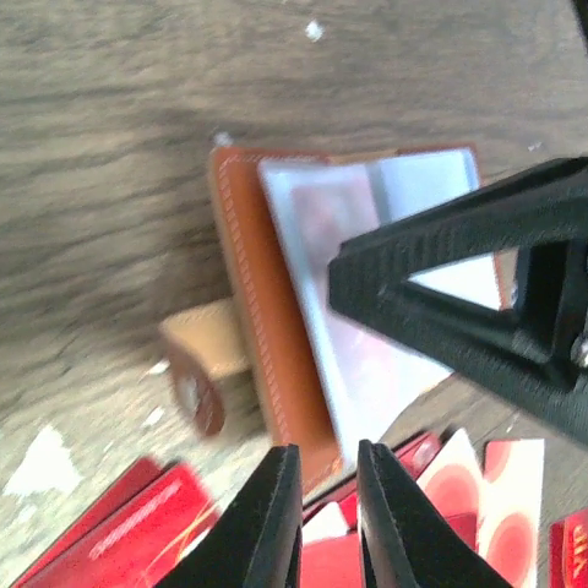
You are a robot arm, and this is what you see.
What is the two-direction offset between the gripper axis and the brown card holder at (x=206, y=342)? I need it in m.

left 0.035 m; up 0.003 m

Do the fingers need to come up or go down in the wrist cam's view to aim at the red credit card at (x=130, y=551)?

down

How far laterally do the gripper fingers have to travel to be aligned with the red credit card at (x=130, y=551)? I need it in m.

left 0.057 m

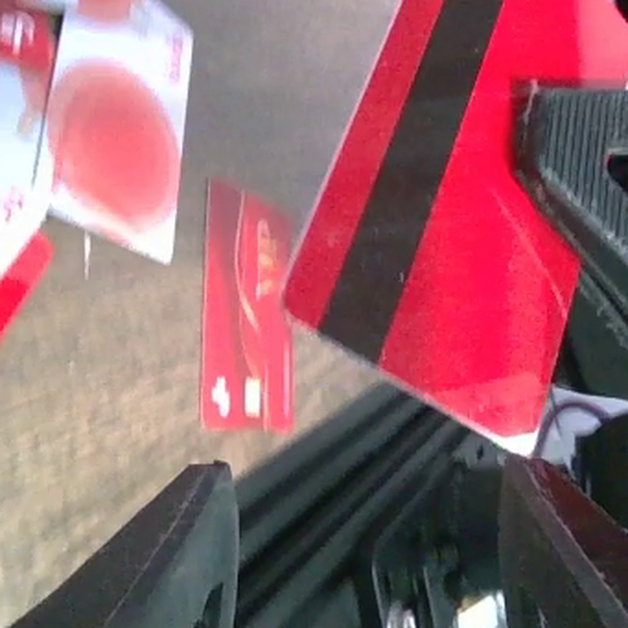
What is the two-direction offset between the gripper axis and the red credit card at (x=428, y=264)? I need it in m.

right 0.008 m; up 0.026 m

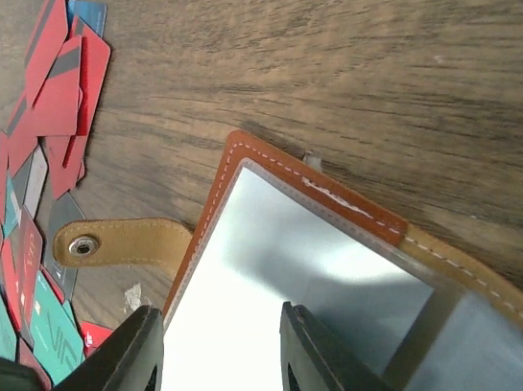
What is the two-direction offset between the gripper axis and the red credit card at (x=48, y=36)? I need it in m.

left 0.114 m; up 0.061 m

